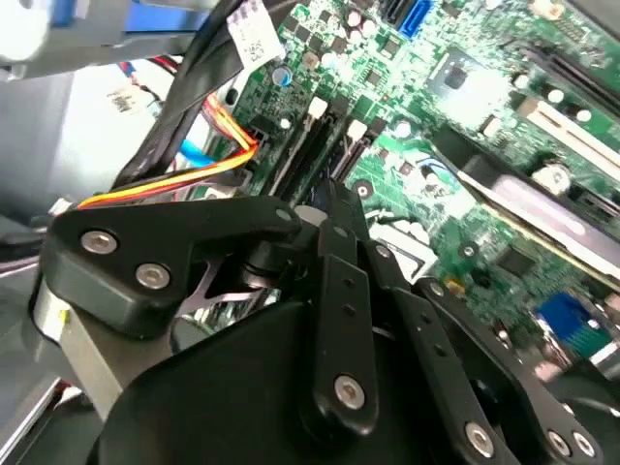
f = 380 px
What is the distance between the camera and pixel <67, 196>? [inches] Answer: 9.5 in.
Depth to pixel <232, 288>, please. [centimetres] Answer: 10.8 cm.
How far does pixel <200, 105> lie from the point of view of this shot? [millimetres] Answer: 146 mm.
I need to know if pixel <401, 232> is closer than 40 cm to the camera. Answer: Yes.
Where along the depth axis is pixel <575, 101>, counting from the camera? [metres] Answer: 0.185 m.
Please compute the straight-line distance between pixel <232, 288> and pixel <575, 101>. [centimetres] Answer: 18.7 cm.
